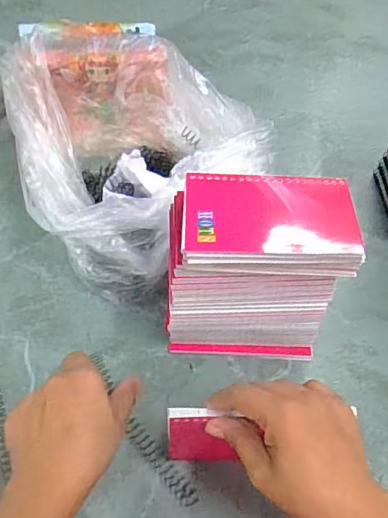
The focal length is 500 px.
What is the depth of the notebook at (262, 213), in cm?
37.3
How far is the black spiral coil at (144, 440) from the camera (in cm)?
40.3
